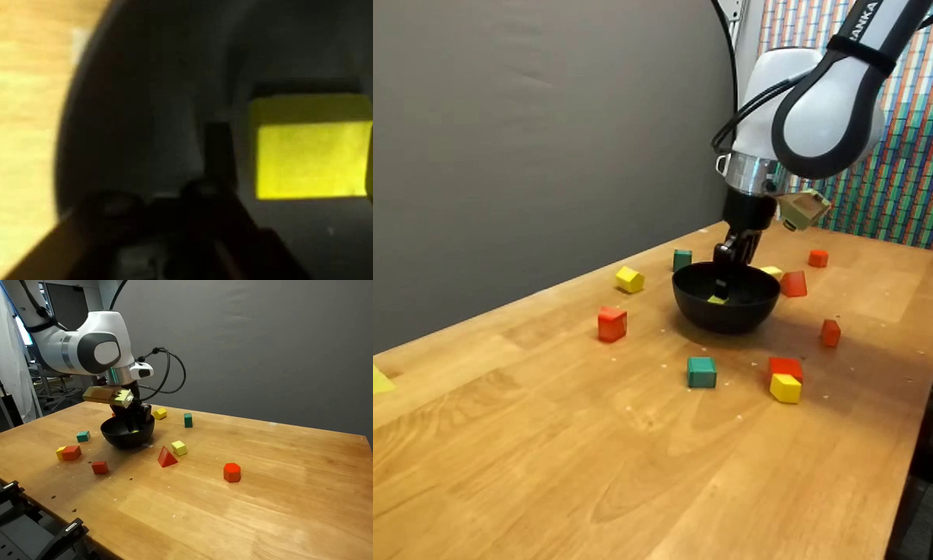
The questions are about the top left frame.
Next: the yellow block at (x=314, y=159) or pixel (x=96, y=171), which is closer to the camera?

pixel (x=96, y=171)

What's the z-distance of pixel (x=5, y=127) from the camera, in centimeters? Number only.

19.9

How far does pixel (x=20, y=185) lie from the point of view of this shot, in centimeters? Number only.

21.2

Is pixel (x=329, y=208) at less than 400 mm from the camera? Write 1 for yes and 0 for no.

1

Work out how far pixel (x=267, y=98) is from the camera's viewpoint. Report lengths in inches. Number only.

7.2

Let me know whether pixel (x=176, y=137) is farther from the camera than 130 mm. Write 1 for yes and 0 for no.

1

